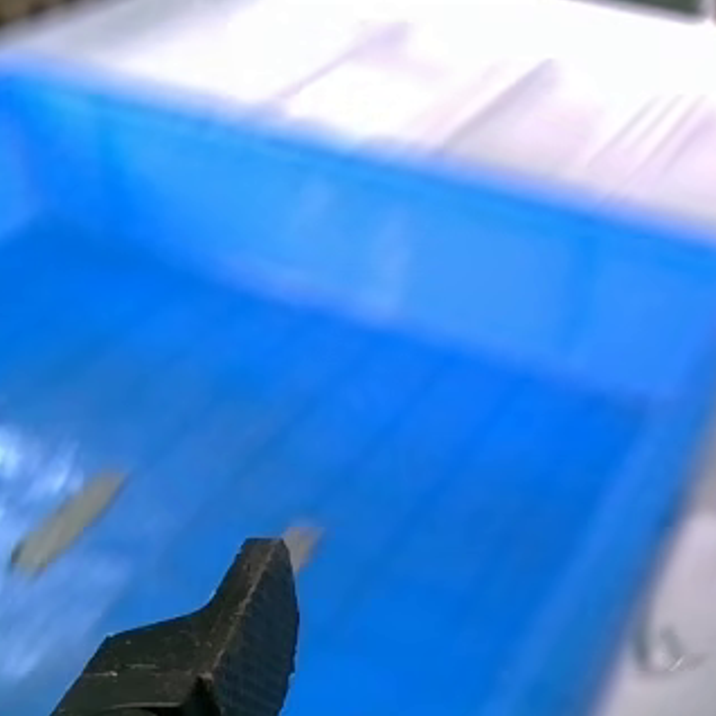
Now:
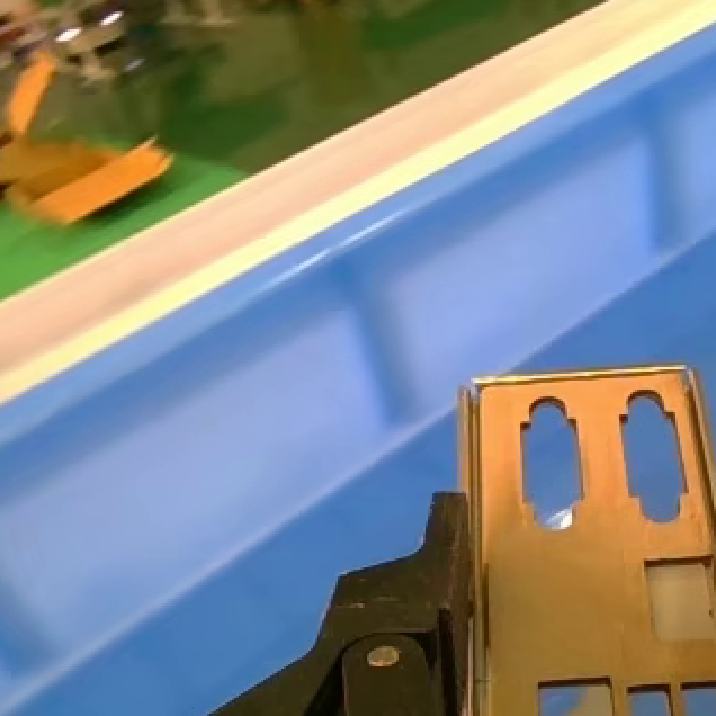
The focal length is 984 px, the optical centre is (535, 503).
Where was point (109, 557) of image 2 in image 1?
out of view
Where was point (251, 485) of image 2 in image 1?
out of view
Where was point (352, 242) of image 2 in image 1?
out of view
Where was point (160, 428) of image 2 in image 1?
out of view
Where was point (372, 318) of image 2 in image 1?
out of view
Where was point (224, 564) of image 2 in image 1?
out of view
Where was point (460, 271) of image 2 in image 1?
out of view
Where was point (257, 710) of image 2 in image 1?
on the gripper
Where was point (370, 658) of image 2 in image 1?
on the gripper
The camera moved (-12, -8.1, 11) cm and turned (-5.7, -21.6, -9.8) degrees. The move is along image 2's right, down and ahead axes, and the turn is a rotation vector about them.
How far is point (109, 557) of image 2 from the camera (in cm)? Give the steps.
In image 1: out of view, so can't triangulate
Estimated depth ≈ 25.8 cm
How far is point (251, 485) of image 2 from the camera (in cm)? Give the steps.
In image 1: out of view, so can't triangulate
Estimated depth ≈ 28.0 cm
